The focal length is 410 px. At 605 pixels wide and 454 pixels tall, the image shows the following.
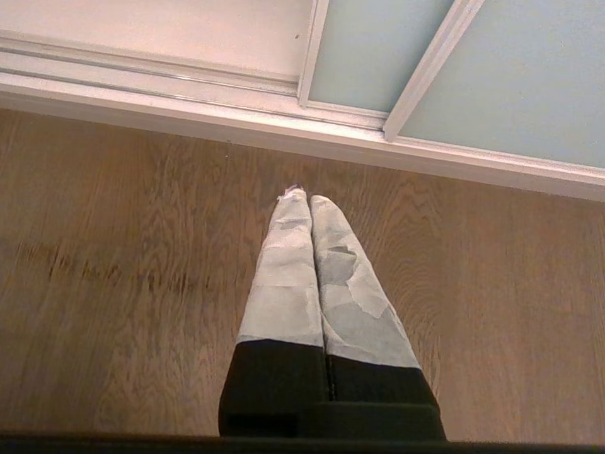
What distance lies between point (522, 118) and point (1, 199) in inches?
35.41

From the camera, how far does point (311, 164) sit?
2.655 ft

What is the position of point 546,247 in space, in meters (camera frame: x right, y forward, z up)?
(0.476, 0.832, -0.040)

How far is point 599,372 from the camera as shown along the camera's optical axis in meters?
0.766

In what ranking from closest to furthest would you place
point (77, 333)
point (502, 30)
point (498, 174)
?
point (502, 30), point (77, 333), point (498, 174)

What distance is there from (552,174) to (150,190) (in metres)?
0.751

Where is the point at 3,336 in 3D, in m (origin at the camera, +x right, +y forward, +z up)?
(-0.498, 0.630, -0.182)

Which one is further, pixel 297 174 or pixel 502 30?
pixel 297 174

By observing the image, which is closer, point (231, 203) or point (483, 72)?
point (483, 72)

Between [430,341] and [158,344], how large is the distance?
0.475 m

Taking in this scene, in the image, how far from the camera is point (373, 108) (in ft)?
2.418

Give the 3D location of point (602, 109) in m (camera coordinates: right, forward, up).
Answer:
(0.437, 0.626, 0.172)

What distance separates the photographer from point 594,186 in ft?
2.711

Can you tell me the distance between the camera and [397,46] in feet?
1.915

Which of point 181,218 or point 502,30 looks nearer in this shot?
point 502,30

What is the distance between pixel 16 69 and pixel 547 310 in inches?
42.20

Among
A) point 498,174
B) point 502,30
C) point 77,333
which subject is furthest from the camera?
point 498,174

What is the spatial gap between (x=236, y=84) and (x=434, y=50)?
0.359 metres

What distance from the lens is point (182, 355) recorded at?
66.7 centimetres

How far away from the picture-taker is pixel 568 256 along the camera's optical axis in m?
0.834

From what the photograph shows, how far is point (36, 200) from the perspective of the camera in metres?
0.702

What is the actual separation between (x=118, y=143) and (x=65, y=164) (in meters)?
0.106

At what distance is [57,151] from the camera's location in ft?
2.405
